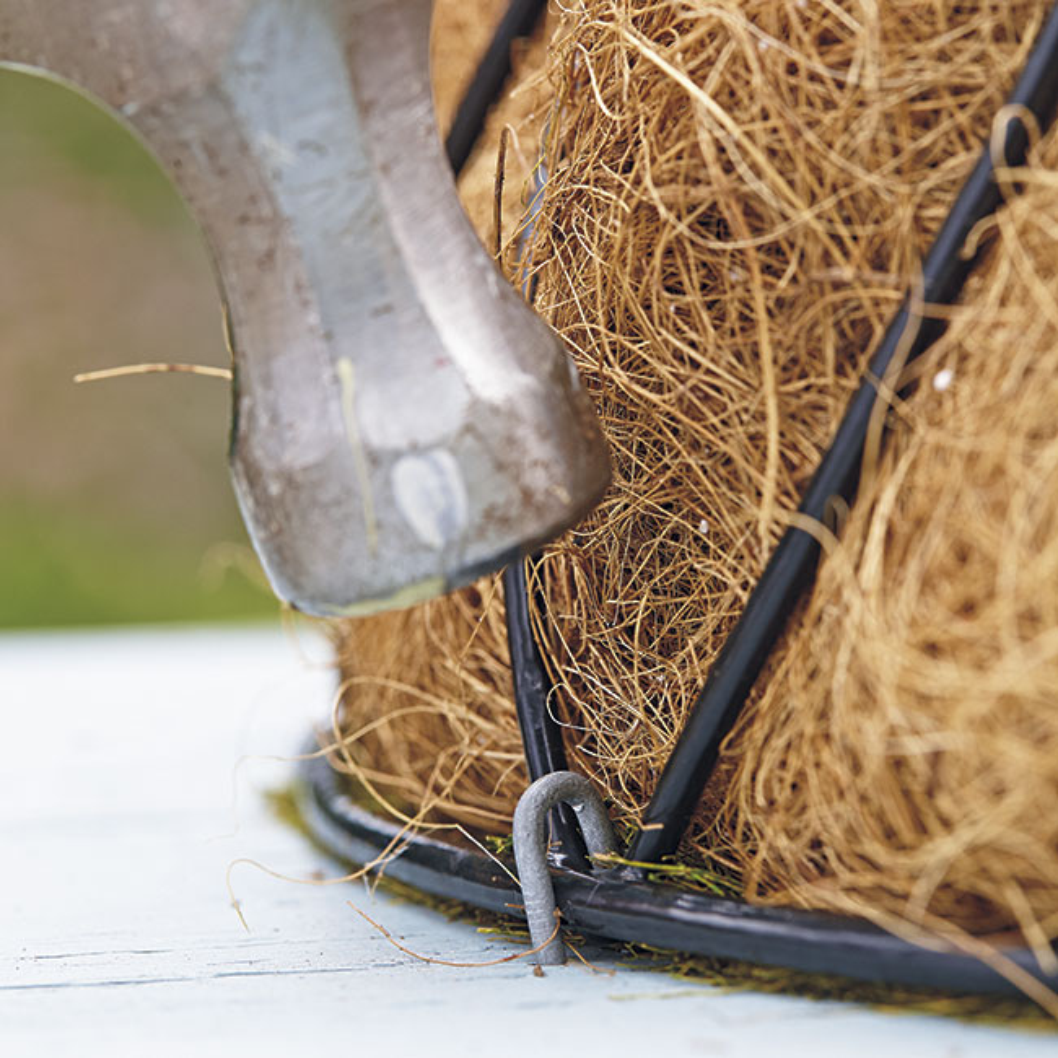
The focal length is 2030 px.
(1) Report the depth value at the black metal rod at (539, 715).
(1) 11.7cm
(2) 25.1cm
Solution: 2
